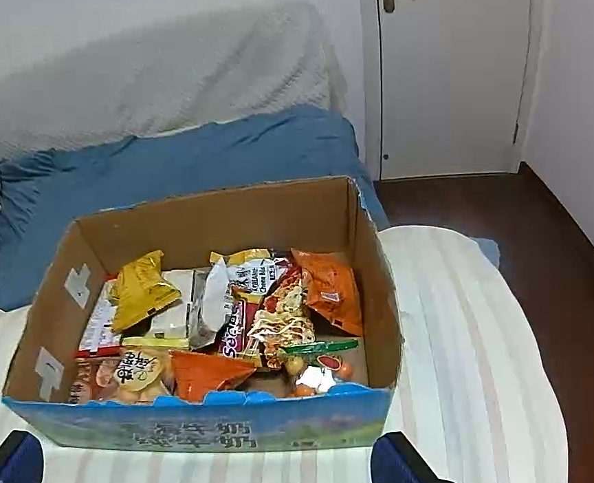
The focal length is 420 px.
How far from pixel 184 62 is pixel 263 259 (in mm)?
1280

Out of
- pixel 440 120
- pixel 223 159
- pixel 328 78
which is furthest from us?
pixel 440 120

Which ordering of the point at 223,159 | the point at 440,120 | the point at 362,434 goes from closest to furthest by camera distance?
the point at 362,434, the point at 223,159, the point at 440,120

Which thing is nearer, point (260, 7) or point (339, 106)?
point (260, 7)

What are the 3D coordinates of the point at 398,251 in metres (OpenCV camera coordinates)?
(0.126, 0.009, 0.517)

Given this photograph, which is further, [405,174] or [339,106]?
[405,174]

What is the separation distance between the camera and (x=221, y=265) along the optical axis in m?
0.414

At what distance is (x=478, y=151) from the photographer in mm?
2013

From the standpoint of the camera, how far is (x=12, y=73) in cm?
134.8

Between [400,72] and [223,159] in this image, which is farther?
[400,72]

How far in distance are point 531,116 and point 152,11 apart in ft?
5.876

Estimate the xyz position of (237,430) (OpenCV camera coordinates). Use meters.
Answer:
(-0.043, 0.146, 0.305)

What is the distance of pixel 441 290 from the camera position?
463mm

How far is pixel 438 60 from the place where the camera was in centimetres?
167.5

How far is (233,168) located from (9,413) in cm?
104.3

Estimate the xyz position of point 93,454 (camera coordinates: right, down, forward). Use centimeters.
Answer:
(-19.5, 20.7, 34.4)

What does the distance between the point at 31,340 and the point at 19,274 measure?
894mm

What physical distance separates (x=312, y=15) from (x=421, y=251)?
1.265m

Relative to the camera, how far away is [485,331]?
411mm

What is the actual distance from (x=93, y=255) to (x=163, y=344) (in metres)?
0.167

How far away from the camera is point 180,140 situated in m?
1.501

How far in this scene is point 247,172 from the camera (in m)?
1.292

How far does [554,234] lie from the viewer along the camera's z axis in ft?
5.733
